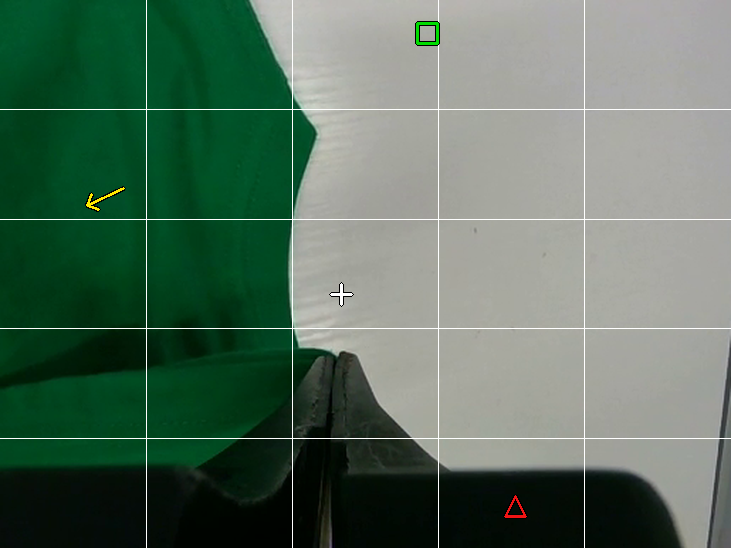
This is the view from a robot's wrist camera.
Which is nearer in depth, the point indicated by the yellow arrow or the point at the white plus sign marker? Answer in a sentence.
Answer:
Checking the point indicated by the yellow arrow against the point at the white plus sign marker, the one with less depth is the point indicated by the yellow arrow.
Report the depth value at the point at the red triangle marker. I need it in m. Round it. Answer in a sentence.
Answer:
In camera coordinates, the point at the red triangle marker has a depth of 0.03 m.
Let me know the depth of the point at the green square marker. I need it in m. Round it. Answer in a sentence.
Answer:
The camera is separated from the point at the green square marker by 0.23 m.
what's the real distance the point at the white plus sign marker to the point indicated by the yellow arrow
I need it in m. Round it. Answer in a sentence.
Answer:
The vector from the point at the white plus sign marker to the point indicated by the yellow arrow has a length of 0.10 m.
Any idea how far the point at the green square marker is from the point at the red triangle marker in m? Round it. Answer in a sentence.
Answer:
The point at the green square marker and the point at the red triangle marker are 0.22 m apart.
